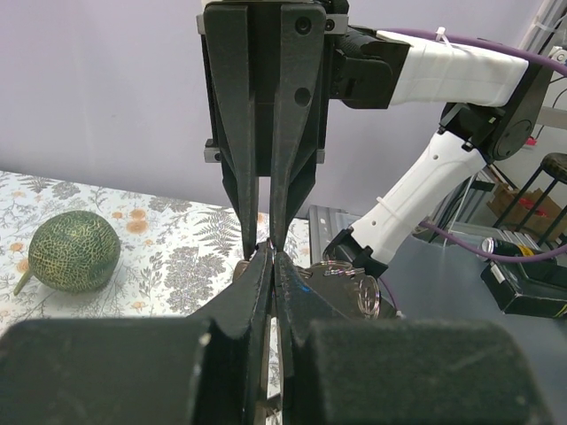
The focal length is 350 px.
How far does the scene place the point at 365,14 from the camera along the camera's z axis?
58.3cm

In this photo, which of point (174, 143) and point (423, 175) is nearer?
point (423, 175)

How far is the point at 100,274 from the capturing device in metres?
0.50

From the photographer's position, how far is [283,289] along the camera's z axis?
9.8 cm

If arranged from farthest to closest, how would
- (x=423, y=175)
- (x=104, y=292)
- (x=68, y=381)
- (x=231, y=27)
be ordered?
(x=104, y=292) > (x=423, y=175) > (x=231, y=27) > (x=68, y=381)

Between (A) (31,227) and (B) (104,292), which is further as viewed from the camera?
(A) (31,227)

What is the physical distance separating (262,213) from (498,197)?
221.5 centimetres

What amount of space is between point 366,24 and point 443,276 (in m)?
0.51

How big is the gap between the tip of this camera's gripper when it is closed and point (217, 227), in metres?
0.58

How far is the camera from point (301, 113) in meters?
0.17

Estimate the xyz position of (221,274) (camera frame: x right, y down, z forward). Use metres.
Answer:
(-0.097, 0.104, 0.617)

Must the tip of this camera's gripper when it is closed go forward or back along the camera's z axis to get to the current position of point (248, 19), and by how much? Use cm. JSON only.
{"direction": "forward", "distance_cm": 1.8}

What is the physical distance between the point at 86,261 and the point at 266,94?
1.325 feet

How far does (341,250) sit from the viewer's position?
0.51 metres

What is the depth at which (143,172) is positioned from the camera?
0.78 meters

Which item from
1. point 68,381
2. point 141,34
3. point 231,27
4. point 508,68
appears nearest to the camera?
point 68,381

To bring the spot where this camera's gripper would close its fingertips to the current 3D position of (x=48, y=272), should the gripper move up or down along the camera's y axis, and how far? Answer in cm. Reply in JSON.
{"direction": "down", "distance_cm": 5.8}

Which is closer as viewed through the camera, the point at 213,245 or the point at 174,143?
the point at 213,245

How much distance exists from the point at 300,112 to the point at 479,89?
303 mm

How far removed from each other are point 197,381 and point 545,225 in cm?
271.3

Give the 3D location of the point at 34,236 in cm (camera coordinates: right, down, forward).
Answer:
(-33.5, 2.9, 47.6)

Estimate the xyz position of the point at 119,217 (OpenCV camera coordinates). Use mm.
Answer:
(-315, 3, 692)

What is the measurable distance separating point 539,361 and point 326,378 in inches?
29.13

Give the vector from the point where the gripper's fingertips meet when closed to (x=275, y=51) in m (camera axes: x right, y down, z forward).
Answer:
(0.001, -0.102, 0.029)

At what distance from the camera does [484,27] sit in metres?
0.58

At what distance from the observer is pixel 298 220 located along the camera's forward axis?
78.4cm

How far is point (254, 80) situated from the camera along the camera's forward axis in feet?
0.60
